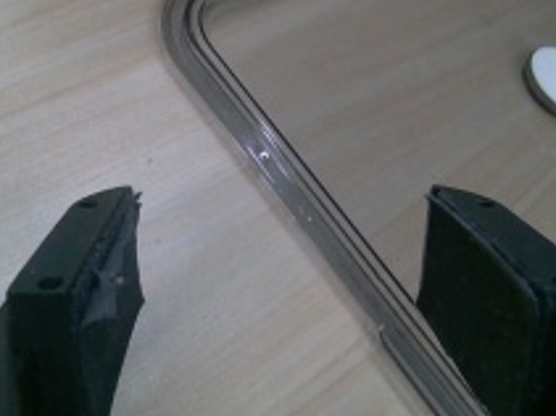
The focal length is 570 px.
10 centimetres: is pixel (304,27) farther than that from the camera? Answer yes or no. yes
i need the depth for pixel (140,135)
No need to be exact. 16 centimetres
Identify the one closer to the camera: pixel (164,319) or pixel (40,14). pixel (164,319)
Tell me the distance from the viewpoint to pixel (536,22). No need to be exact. 28 centimetres
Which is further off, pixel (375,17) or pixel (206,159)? pixel (375,17)
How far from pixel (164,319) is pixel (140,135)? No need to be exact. 5 centimetres
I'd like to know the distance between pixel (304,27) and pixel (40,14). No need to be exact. 9 centimetres
